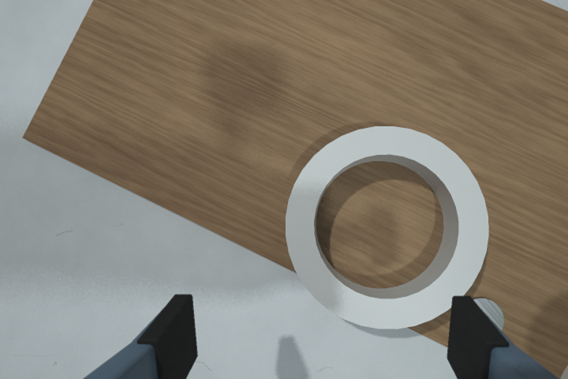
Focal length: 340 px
From the gripper's perspective, how far above or below its aim is the roll of tape at column 450, row 255? You need 0.4 centimetres up.
Where does the spot at pixel column 449, row 61 sit relative to the end effector, in its frame, along all three axes? The spot at pixel column 449, row 61 is 7.8 centimetres to the right, 10.9 centimetres up and 10.8 centimetres forward.
Tell me the horizontal and vertical moves to align the end effector with the spot at pixel column 152, row 15. 10.8 centimetres to the left and 13.9 centimetres up in the gripper's frame.
Give me the range from the camera to the roll of tape at column 450, row 255. Somewhere near 18.1 centimetres.
